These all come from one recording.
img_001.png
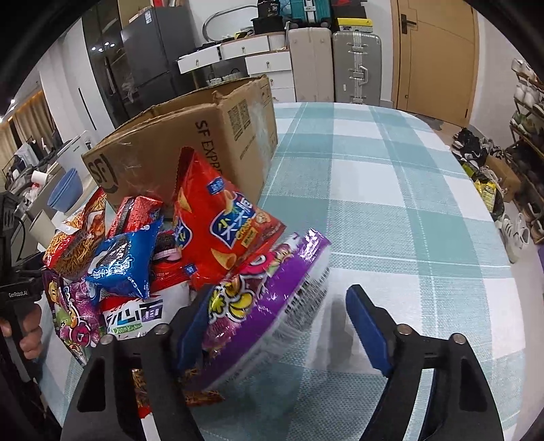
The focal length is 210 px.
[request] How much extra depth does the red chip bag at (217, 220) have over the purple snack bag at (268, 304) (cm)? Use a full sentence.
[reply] Measured from the camera, the red chip bag at (217, 220) sits behind the purple snack bag at (268, 304) by 3.6 centimetres.
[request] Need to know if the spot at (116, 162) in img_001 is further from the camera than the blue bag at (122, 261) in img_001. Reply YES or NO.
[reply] YES
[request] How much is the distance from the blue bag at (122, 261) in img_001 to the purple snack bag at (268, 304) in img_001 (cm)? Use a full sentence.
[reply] The purple snack bag at (268, 304) in img_001 lies at a distance from the blue bag at (122, 261) in img_001 of about 10.8 centimetres.
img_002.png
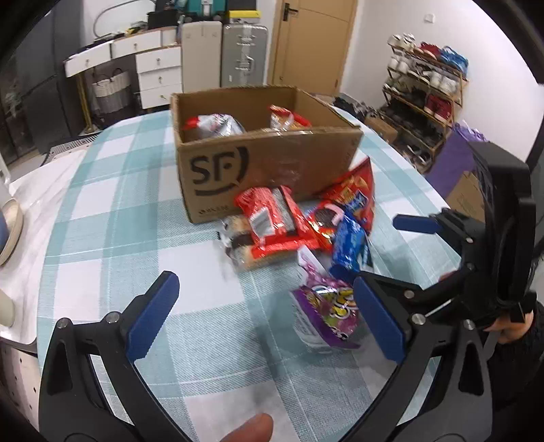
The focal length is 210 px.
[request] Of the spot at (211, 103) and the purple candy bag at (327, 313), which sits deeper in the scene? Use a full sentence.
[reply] For the spot at (211, 103) versus the purple candy bag at (327, 313), the deeper object is the spot at (211, 103).
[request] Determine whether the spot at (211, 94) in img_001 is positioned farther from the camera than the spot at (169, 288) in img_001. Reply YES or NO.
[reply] YES
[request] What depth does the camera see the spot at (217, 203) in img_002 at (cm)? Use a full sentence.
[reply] The camera sees the spot at (217, 203) in img_002 at a depth of 25.7 centimetres.
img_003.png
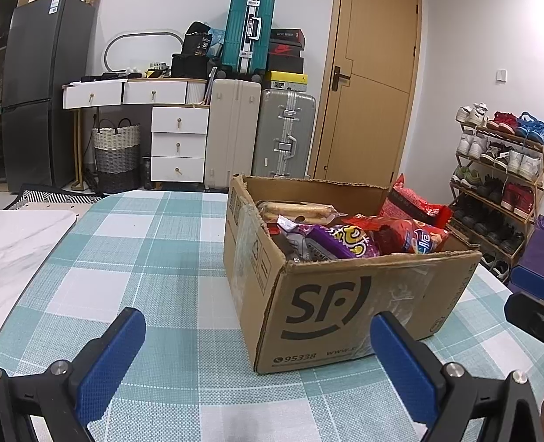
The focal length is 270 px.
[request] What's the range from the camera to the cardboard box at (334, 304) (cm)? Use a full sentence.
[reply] The range from the camera to the cardboard box at (334, 304) is 18.4 centimetres.
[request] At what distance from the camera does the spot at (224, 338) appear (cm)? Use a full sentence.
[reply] The depth of the spot at (224, 338) is 24.9 centimetres.
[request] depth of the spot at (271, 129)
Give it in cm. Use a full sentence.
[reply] In camera coordinates, the spot at (271, 129) has a depth of 180.0 centimetres.
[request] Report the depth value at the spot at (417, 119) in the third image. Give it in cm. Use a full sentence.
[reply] From where the picture was taken, the spot at (417, 119) in the third image is about 294.5 centimetres away.
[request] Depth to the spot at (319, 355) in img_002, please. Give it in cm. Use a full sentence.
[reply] The z-distance from the camera to the spot at (319, 355) in img_002 is 18.1 centimetres.
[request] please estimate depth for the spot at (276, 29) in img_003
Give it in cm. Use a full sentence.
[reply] As far as I can tell, the spot at (276, 29) in img_003 is 175.8 centimetres from the camera.
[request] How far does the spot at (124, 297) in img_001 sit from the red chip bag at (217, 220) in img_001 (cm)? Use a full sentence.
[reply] From the red chip bag at (217, 220) in img_001 to the spot at (124, 297) in img_001 it is 9.8 centimetres.
